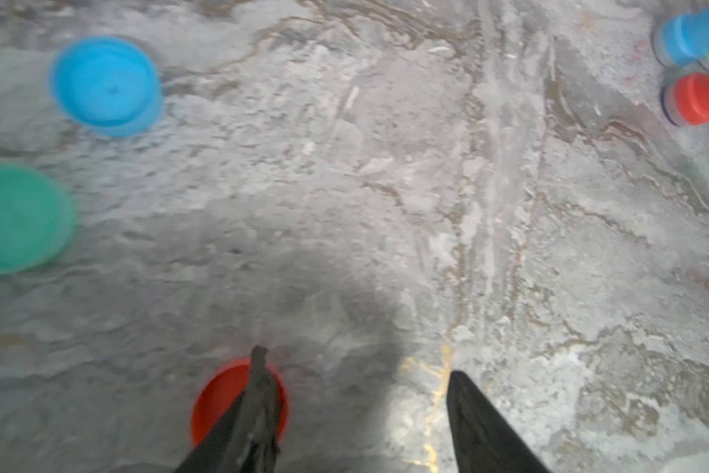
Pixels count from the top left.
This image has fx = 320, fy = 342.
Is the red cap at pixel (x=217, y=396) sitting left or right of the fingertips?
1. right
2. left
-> 2
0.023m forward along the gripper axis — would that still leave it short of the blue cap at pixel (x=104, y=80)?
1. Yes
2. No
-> 1
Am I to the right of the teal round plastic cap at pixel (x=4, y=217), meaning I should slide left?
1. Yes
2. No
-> 1
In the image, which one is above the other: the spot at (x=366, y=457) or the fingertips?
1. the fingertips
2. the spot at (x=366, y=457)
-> 1
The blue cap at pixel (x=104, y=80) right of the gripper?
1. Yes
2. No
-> 2
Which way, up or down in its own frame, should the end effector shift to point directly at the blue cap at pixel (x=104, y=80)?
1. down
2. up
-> 2
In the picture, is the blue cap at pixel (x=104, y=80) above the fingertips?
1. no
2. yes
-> 2
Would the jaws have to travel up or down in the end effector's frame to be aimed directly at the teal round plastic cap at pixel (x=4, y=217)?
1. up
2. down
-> 1
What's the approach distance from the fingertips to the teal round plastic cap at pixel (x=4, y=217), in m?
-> 0.009m
